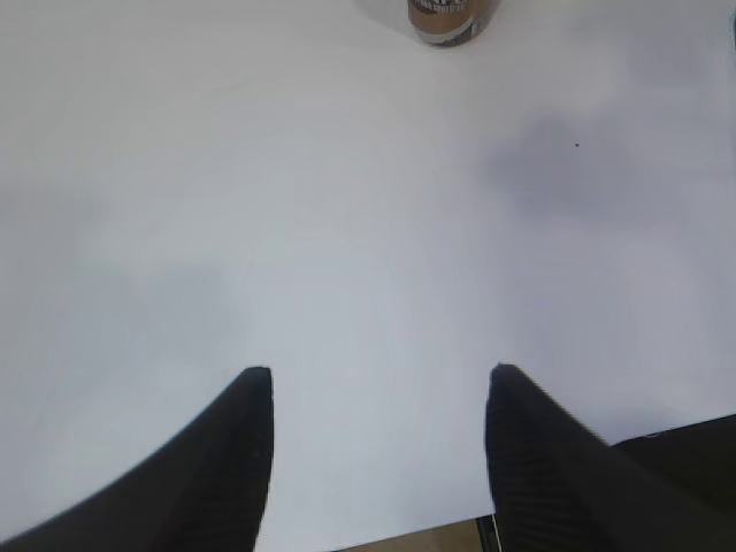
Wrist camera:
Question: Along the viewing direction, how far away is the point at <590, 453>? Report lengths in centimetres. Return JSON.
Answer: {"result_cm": 8.4}

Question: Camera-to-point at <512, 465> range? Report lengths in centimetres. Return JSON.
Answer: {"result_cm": 10.2}

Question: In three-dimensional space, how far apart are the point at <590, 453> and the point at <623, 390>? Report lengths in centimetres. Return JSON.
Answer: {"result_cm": 30.9}

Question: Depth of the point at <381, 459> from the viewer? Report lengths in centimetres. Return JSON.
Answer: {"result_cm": 37.1}

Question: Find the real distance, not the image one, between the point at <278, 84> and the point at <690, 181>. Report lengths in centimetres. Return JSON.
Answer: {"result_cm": 29.2}

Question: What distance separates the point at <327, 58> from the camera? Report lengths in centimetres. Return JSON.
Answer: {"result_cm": 41.9}

